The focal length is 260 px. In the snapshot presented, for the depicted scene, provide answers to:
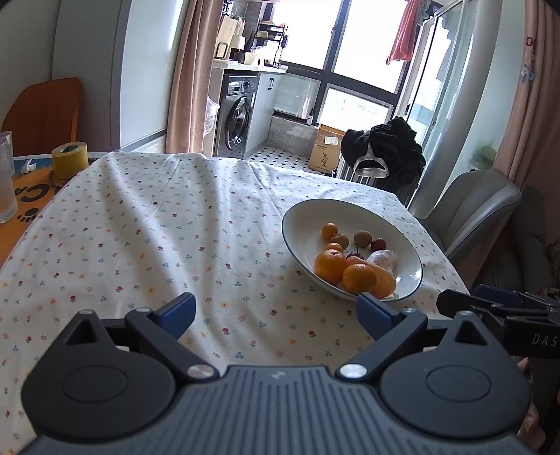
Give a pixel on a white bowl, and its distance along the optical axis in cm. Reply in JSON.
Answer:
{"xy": [315, 214], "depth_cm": 39.2}

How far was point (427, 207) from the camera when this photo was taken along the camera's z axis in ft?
4.11

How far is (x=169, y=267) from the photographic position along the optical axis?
0.876ft

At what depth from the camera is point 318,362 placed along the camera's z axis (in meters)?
0.23

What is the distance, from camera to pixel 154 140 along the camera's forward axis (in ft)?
3.44

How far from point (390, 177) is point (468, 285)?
0.74 meters

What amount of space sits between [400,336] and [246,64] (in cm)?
206.2

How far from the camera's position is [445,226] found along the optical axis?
1110 mm

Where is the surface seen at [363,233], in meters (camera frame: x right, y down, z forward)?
(0.130, 0.000, 0.378)

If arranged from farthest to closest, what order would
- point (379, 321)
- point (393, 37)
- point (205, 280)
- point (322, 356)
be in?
point (393, 37) → point (205, 280) → point (322, 356) → point (379, 321)

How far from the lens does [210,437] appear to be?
0.125 feet

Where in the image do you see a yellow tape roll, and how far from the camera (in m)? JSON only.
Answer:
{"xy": [70, 159], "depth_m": 0.360}

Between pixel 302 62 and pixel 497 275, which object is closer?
pixel 497 275

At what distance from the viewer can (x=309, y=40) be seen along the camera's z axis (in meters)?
2.23

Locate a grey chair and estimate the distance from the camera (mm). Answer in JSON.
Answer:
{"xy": [473, 207], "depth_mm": 939}

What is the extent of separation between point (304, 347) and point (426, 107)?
2.19m

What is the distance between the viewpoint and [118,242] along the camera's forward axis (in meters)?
0.29

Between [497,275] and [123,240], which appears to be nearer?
[123,240]

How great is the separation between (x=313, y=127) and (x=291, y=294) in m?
2.71

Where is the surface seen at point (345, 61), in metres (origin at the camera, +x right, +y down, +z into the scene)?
(0.721, -1.802, 2.229)
